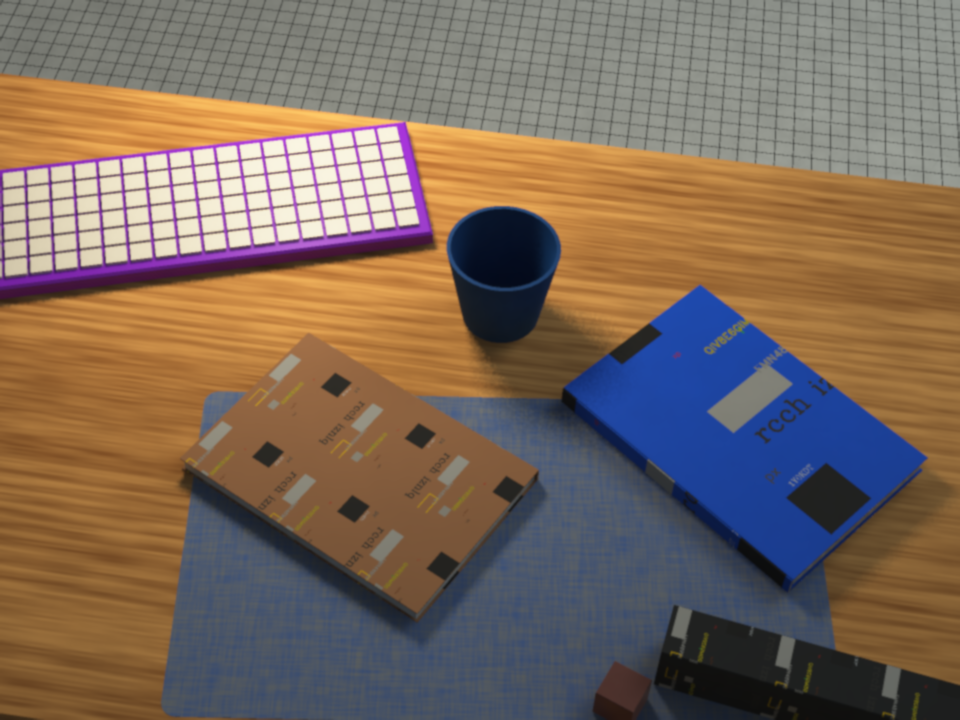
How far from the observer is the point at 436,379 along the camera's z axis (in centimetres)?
120.4

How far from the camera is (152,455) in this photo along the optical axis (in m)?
1.155

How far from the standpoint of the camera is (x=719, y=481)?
113.3cm

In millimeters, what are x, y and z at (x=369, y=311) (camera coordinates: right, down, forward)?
(-85, -37, 1243)

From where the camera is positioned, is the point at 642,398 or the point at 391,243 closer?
the point at 642,398

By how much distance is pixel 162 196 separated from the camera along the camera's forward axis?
4.229 ft

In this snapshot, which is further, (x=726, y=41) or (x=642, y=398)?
(x=726, y=41)

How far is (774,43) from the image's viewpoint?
2.388m

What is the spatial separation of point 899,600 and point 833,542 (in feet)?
0.191

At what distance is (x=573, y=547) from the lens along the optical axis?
3.661 feet

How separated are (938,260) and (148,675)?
0.690 metres

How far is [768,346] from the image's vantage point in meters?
1.209

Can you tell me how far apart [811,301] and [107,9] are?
1477 mm

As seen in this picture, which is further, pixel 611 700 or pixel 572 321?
pixel 572 321

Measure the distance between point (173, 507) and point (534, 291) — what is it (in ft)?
0.981

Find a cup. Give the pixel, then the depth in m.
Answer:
(502,262), 1.244 m

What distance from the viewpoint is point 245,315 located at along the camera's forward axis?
48.71 inches

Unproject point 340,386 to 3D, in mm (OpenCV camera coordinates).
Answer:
(-102, 19, 1181)

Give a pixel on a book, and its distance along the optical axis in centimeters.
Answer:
(361, 474), 113.3 centimeters
